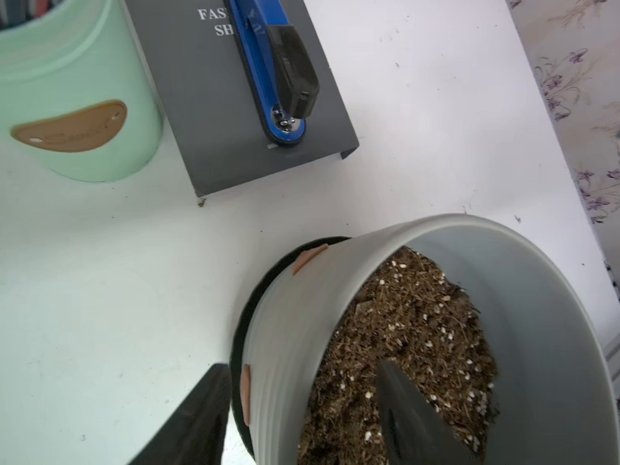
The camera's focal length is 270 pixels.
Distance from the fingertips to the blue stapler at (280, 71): 193 mm.
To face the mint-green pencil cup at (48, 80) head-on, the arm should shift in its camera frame up.
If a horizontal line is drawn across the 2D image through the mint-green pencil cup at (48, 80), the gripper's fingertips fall below it.
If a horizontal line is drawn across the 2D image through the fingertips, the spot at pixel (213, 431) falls below it.
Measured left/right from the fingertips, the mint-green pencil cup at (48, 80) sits 117 mm left.
